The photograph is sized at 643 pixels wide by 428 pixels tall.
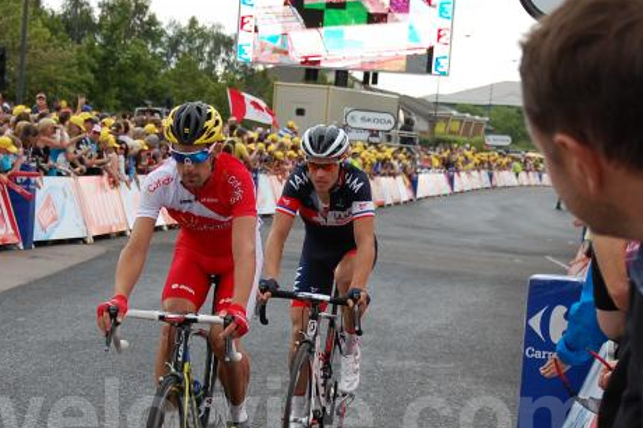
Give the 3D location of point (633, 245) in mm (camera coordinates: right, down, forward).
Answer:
(841, 86, 3524)

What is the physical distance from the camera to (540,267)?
24541 mm

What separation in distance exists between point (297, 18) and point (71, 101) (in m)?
18.7

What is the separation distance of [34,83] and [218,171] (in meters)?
64.1

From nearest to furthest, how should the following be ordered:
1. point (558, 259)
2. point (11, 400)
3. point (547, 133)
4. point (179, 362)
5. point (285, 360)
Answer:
point (547, 133)
point (179, 362)
point (11, 400)
point (285, 360)
point (558, 259)

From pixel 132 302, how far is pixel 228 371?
811 cm

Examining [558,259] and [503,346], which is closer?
[503,346]

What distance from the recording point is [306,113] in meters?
74.4

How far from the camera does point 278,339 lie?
12749 millimetres

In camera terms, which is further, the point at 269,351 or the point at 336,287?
the point at 269,351

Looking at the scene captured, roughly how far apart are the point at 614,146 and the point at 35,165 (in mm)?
20916

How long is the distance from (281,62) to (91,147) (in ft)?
129

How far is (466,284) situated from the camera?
64.4ft

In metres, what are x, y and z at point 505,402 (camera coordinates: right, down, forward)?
(1.43, 1.46, 10.05)

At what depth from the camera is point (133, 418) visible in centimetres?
838

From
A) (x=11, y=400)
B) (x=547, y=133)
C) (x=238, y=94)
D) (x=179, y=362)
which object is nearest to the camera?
(x=547, y=133)

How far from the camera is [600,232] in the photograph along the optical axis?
1.84m

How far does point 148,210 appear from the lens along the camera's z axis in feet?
21.3

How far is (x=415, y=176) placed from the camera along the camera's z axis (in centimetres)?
6285

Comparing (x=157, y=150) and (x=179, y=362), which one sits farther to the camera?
(x=157, y=150)

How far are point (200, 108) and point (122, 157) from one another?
68.4 ft

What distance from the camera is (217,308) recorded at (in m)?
6.81

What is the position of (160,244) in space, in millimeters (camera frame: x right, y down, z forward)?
(-2933, 543, 23296)
